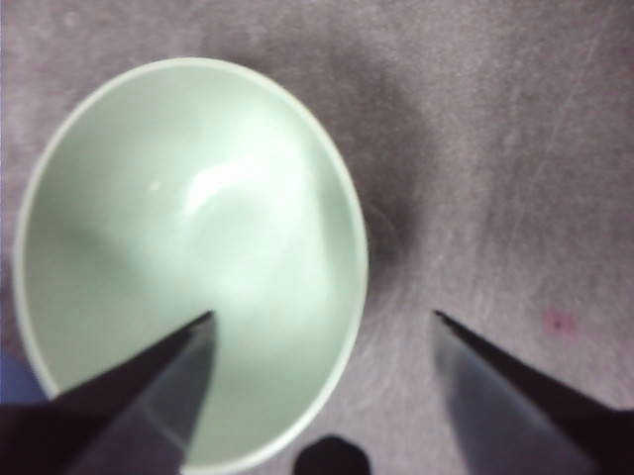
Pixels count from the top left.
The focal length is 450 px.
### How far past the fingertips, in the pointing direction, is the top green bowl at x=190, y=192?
7 centimeters.

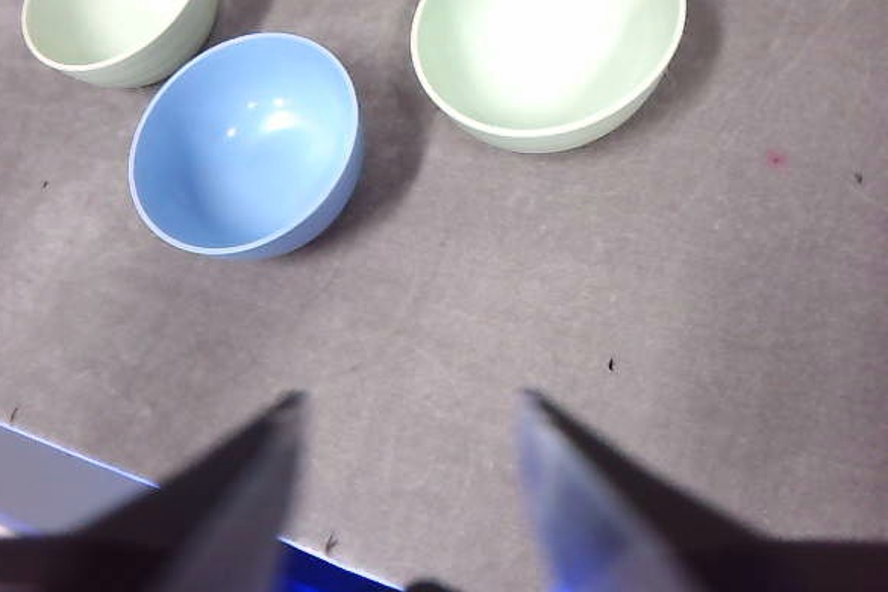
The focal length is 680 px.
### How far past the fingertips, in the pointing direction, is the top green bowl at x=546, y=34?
31 centimeters.

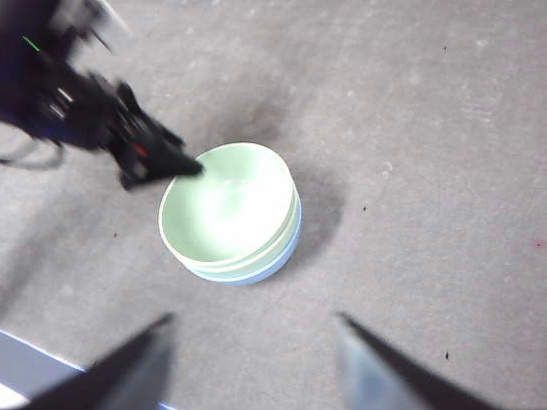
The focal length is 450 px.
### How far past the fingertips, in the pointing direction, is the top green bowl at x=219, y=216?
34 centimeters.

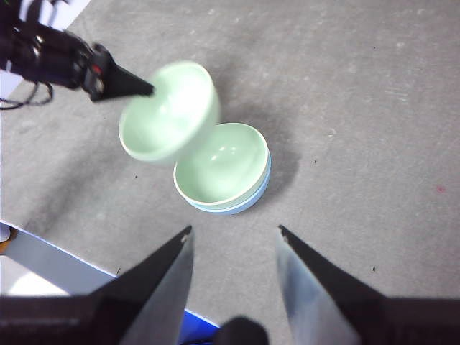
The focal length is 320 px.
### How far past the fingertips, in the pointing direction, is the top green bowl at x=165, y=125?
35 centimeters.

